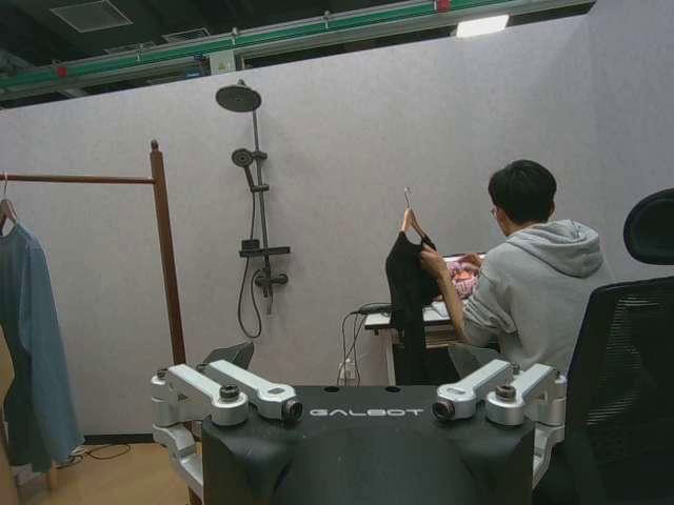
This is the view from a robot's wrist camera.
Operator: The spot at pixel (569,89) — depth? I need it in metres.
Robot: 2.17 m
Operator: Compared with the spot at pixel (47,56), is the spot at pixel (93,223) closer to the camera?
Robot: yes
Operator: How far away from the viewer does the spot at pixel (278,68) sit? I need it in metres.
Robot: 2.38 m
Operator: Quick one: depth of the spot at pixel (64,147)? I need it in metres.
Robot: 2.62 m
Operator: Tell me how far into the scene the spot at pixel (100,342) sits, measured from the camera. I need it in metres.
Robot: 2.61 m
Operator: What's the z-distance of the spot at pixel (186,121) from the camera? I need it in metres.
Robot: 2.49 m
